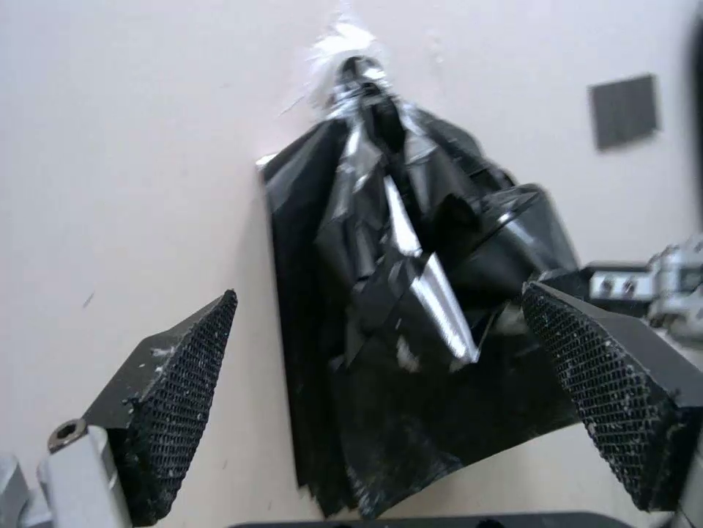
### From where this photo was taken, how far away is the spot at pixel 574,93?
46.5 cm

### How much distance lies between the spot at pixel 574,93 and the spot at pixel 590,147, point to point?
6.2 cm

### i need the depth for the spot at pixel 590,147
48.5 cm

